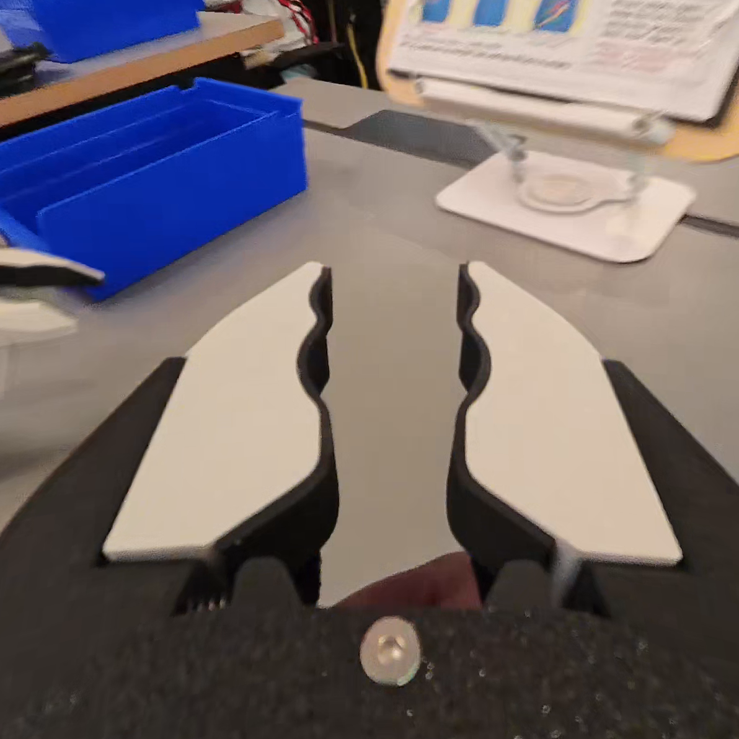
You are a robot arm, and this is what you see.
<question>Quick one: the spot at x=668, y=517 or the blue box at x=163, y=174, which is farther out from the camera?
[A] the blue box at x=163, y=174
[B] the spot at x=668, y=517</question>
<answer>A</answer>
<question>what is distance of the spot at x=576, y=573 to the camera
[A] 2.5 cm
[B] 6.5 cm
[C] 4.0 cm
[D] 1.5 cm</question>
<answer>B</answer>
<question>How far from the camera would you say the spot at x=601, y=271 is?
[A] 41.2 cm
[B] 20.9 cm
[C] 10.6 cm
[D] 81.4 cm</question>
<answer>A</answer>
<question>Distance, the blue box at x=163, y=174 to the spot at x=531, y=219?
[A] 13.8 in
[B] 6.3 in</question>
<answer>A</answer>
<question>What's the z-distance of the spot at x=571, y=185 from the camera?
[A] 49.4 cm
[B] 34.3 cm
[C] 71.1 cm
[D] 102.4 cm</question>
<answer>A</answer>
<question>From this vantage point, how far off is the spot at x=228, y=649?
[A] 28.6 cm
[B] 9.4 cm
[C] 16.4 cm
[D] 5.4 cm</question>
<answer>D</answer>
